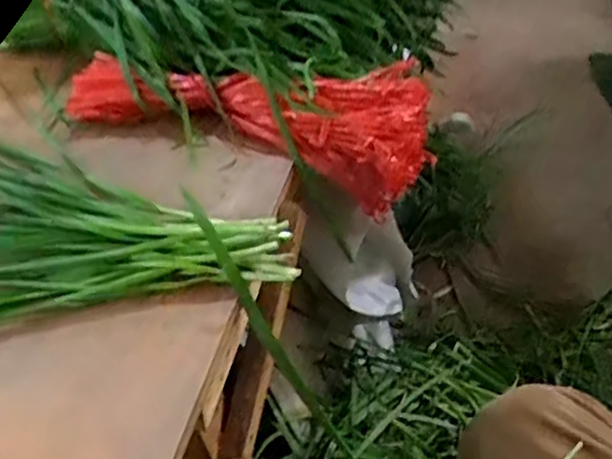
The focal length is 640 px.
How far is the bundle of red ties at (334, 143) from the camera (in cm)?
59.8
